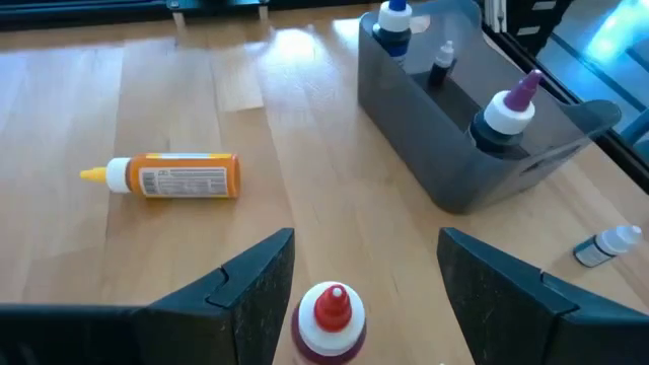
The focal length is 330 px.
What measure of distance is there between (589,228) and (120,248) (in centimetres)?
38.6

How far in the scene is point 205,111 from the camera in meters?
0.333

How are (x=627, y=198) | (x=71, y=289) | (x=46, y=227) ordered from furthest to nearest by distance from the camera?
(x=627, y=198) > (x=46, y=227) > (x=71, y=289)

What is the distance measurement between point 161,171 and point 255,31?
26.1cm

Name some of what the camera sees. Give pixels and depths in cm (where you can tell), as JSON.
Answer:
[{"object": "orange bottle", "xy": [173, 174], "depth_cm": 24.9}, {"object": "tray", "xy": [457, 152], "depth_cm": 24.1}, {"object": "taller red-topped bottle", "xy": [330, 319]}, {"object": "purple-topped bottle", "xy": [504, 116], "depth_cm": 21.9}]

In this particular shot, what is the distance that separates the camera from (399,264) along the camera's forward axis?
0.826 ft

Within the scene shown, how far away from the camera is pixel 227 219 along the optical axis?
0.863 feet

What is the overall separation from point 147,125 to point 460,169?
0.287 metres

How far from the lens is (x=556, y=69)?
6.093ft

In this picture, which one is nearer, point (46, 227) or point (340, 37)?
point (46, 227)

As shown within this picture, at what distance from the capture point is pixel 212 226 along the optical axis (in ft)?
0.848

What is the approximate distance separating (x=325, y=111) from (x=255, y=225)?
0.150 m

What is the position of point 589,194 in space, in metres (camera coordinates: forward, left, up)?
(0.308, -0.249, -0.008)

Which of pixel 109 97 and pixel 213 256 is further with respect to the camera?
pixel 109 97

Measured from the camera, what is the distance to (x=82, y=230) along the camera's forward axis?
0.812ft

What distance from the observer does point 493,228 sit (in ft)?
0.910

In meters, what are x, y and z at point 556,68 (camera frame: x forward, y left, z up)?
(1.864, -1.313, 0.673)

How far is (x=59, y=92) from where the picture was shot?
333 mm
